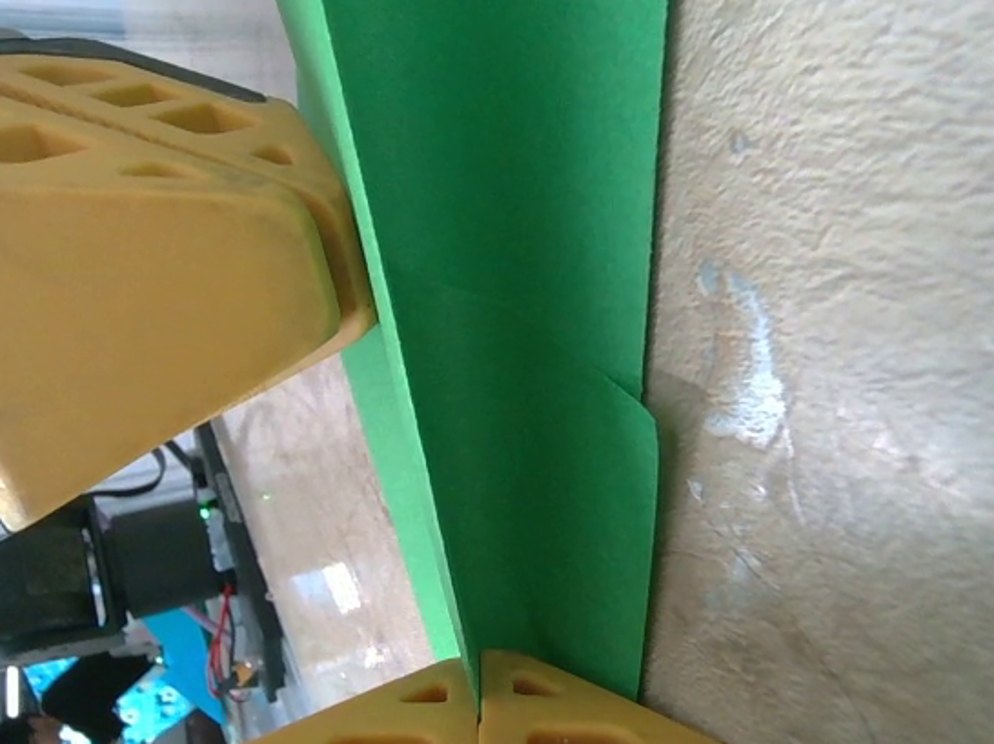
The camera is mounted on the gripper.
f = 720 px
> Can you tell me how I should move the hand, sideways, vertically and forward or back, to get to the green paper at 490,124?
right: 0 inches, up: 3 inches, forward: 0 inches
